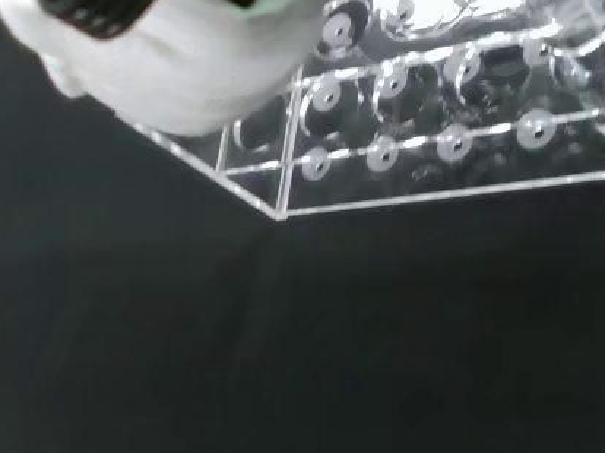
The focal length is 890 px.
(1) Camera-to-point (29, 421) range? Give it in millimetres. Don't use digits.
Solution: Three hundred twenty-two millimetres
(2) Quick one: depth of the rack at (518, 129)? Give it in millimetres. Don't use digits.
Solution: Two hundred forty-three millimetres
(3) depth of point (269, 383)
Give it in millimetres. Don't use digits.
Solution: Two hundred sixty-nine millimetres
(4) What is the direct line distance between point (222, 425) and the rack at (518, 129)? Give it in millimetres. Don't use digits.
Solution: One hundred twenty-four millimetres
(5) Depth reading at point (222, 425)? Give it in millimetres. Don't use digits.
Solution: Two hundred seventy-three millimetres
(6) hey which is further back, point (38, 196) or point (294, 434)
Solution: Point (38, 196)
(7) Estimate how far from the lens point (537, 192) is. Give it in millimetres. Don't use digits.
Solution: Two hundred forty-three millimetres
